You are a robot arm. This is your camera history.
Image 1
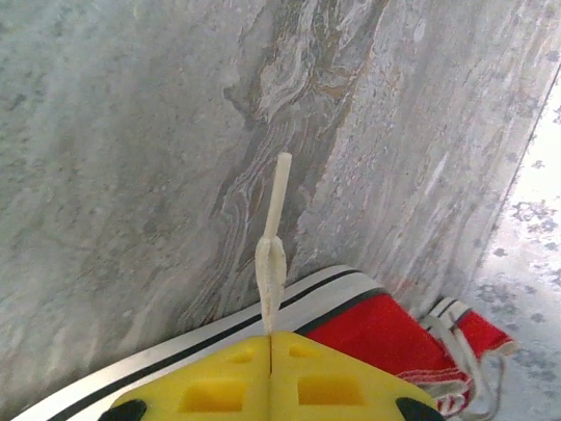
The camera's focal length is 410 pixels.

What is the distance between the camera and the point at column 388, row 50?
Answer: 174mm
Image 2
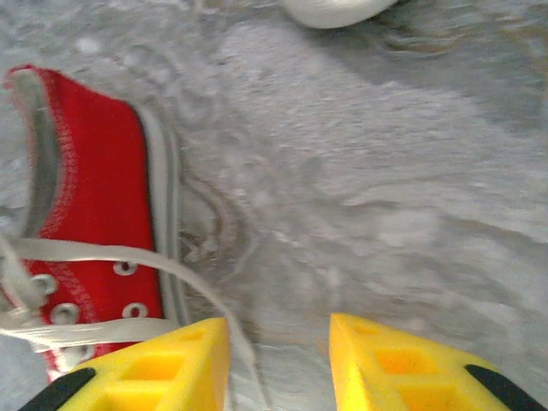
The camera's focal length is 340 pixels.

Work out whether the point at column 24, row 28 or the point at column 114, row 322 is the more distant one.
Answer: The point at column 24, row 28
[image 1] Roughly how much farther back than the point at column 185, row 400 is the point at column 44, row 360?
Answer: 38mm
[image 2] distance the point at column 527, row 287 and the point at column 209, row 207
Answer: 143mm
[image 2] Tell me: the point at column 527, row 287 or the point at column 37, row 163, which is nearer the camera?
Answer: The point at column 527, row 287
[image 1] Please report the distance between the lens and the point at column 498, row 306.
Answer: 530mm
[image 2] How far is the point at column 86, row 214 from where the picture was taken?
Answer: 142mm
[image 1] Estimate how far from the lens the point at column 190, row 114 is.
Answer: 112mm
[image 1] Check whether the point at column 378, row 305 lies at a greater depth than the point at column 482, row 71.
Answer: No
